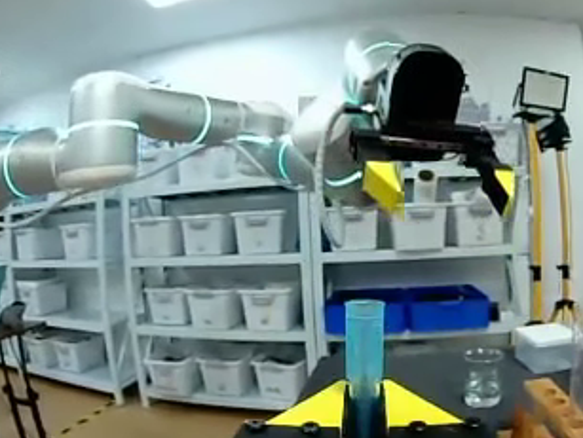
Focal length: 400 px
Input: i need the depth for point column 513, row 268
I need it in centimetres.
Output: 220
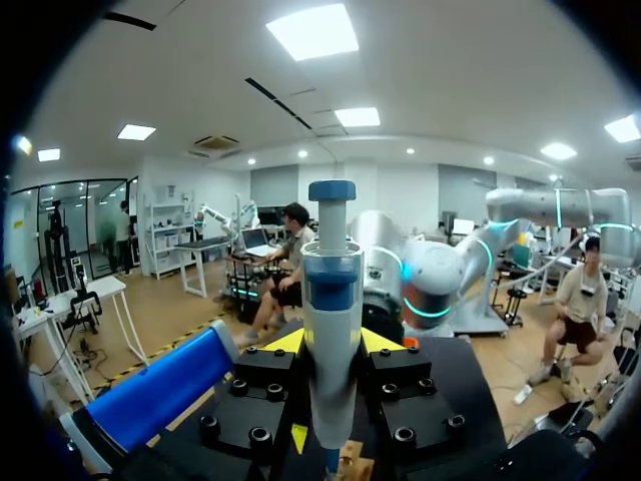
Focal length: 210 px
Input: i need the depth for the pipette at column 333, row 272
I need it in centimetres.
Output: 10
